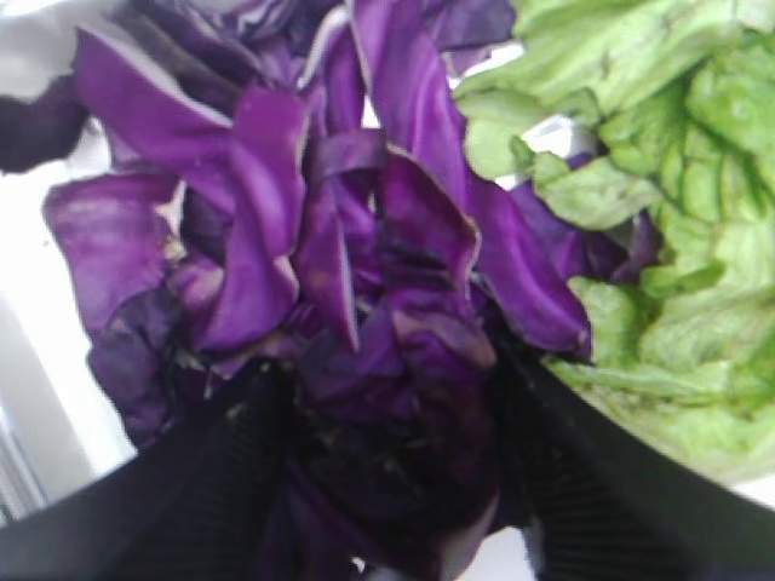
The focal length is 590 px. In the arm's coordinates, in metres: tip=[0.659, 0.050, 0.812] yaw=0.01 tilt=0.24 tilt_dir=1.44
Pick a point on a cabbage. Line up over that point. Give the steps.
Cabbage: pixel (350, 301)
Where the gripper would land: (394, 399)
Error right in the image: about -0.009 m
Error up in the image: about 0.022 m
Image right, in the arm's axes = (cos(yaw), sin(yaw)) = (cos(0.01), sin(0.01)) = (1.000, 0.010)
Image up, in the arm's axes = (-sin(yaw), cos(yaw)) = (-0.010, 1.000)
Move = error right * image right + error up * image up = -0.009 * (1.000, 0.010) + 0.022 * (-0.010, 1.000) = (-0.009, 0.022) m
New position = tip + move = (0.659, 0.050) + (-0.009, 0.022) = (0.650, 0.072) m
Distance to move = sqrt((-0.009)^2 + 0.022^2) = 0.024 m
Lined up before moving (within 0.02 m)? 0.024 >= 0.02, so no
